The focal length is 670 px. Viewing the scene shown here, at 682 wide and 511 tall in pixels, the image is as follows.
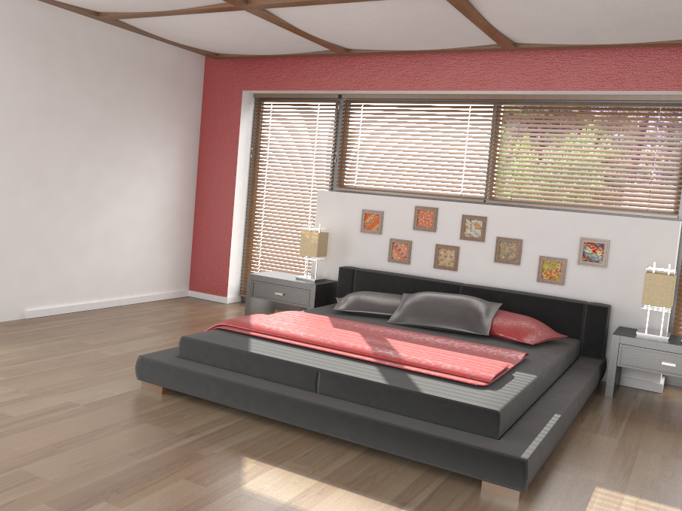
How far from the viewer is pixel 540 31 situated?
428cm

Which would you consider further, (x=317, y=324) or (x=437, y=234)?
(x=437, y=234)

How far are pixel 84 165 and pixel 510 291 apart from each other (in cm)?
360

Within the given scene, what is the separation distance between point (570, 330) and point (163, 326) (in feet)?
10.2

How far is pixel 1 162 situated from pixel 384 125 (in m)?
3.12

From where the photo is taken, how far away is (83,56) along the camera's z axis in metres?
5.39

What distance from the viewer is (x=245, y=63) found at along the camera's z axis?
253 inches

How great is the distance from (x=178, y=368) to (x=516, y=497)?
184cm

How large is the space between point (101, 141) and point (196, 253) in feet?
5.23

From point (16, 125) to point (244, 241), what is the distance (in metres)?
2.45

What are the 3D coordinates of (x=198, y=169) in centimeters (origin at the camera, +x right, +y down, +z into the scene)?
(-145, -87, 676)

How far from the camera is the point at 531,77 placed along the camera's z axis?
5.14 m

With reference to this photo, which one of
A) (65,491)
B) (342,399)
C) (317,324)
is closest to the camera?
(65,491)

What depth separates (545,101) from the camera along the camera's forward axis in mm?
5301

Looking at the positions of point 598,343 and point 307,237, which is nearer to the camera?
point 598,343

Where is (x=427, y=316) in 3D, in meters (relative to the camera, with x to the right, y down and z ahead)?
(0.60, 0.42, 4.63)

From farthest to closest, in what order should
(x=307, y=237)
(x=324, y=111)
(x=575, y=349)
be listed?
(x=324, y=111) → (x=307, y=237) → (x=575, y=349)

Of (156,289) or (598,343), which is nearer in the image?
(598,343)

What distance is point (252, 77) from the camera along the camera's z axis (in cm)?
639

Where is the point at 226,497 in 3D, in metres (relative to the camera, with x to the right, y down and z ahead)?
(-0.44, 0.93, 2.56)

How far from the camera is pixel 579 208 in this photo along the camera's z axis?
5169 millimetres

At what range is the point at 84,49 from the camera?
17.7ft

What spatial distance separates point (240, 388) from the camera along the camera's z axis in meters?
3.41
